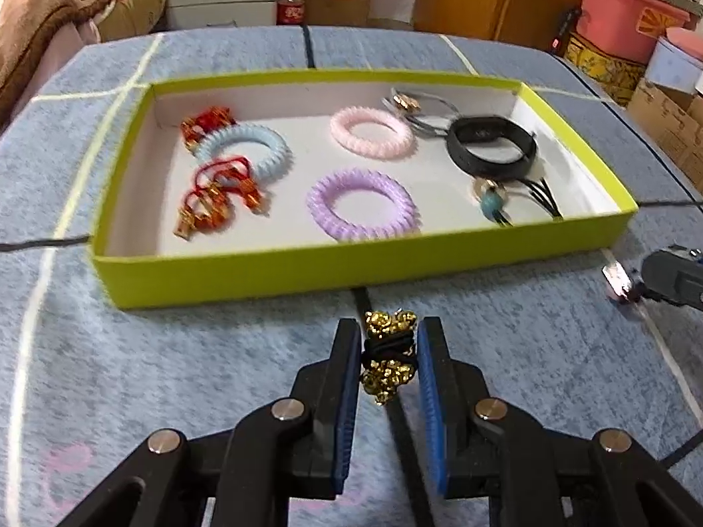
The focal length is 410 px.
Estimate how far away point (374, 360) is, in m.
0.120
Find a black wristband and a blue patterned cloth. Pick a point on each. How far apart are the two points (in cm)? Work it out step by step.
Black wristband: at (472, 128), depth ≈ 26.6 cm
Blue patterned cloth: at (114, 377), depth ≈ 12.7 cm
Gap in the image plane ≈ 20.7 cm
Depth gap = 26.6 - 12.7 = 13.9 cm
Total distance = sqrt(gap in the image plane^2 + depth gap^2) = sqrt(20.7^2 + 13.9^2) = 24.9 cm
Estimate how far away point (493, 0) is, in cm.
100.9
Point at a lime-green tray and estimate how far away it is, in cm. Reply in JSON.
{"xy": [136, 282], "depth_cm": 13.6}
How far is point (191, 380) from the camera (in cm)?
13.6
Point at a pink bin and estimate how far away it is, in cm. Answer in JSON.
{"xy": [620, 20], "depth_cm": 85.3}
